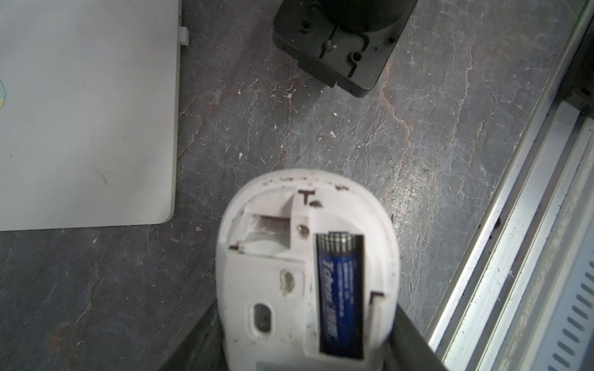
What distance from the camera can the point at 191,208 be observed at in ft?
0.67

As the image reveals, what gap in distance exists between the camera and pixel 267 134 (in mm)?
214

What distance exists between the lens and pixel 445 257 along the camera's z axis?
0.21 m

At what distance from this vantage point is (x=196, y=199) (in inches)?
8.04

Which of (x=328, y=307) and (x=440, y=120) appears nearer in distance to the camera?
(x=328, y=307)

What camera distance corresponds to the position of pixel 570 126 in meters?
0.23

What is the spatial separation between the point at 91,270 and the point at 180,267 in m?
0.07

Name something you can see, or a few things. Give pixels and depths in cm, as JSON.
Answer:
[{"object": "metal rail", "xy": [538, 230], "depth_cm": 21.4}, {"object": "wireless mouse receiver", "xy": [183, 35], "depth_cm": 21.5}, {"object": "white mouse", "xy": [289, 266], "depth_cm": 6.9}, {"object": "laptop", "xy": [68, 106], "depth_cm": 19.9}]

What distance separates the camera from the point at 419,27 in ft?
0.77

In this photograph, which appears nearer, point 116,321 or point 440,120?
point 116,321

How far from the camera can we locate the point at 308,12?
131 millimetres

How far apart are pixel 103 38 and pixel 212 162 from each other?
0.14m

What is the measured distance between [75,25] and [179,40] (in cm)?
9.2

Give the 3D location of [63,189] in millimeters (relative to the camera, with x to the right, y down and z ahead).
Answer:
(-191, 3, 191)

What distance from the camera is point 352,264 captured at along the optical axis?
0.225 ft

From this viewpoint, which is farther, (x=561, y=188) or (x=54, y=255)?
(x=561, y=188)

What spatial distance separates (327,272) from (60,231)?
24.5 cm

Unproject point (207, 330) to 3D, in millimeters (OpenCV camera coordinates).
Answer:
(-30, 45, 78)
